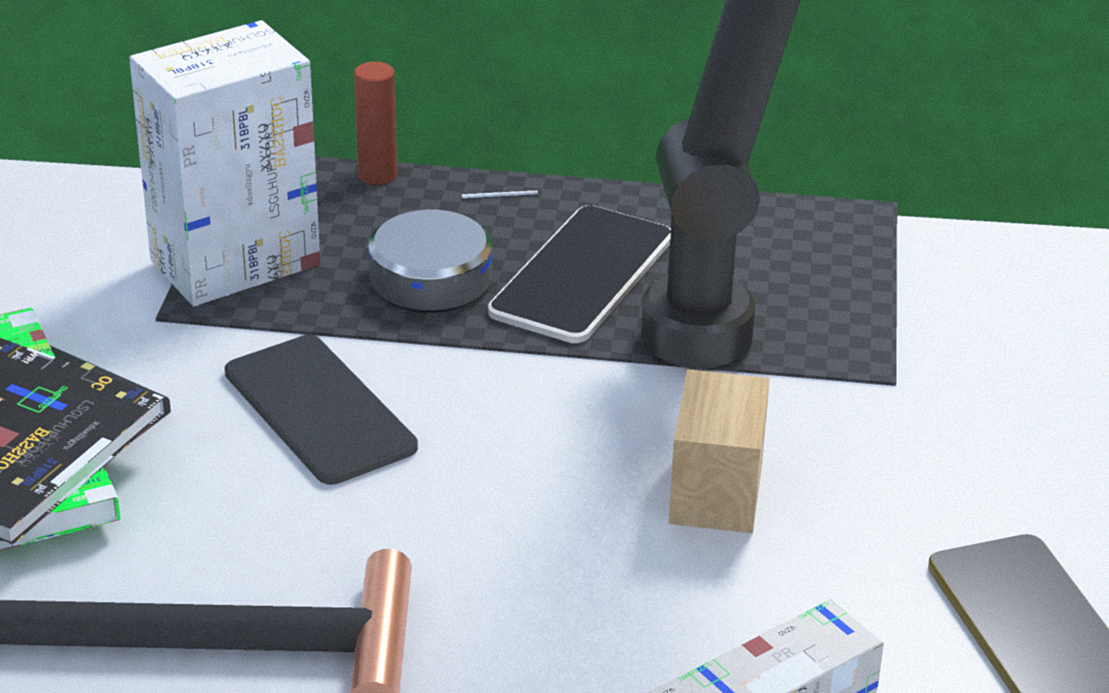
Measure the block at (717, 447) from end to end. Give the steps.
Real size ≈ 9.5 cm
Edges: (709, 528), (726, 373)
Size in the image = √((726 − 709)² + (528 − 373)²) = 156 px
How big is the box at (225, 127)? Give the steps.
Real size ≈ 17.6 cm
Edges: (216, 33), (243, 289)
Size in the image = √((243 − 216)² + (289 − 33)²) = 257 px
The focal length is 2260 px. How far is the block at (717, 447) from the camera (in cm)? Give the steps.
Distance = focal length × real size / size in the image = 2260 × 9.5 / 156 = 137.6 cm
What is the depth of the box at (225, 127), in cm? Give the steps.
Distance = focal length × real size / size in the image = 2260 × 17.6 / 257 = 154.8 cm
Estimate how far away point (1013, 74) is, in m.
1.979
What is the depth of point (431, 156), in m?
2.082
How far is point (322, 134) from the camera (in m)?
2.079
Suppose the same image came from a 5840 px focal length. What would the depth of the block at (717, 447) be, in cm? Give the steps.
Distance = focal length × real size / size in the image = 5840 × 9.5 / 156 = 355.6 cm
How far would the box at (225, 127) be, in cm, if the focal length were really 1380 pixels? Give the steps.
Distance = focal length × real size / size in the image = 1380 × 17.6 / 257 = 94.5 cm
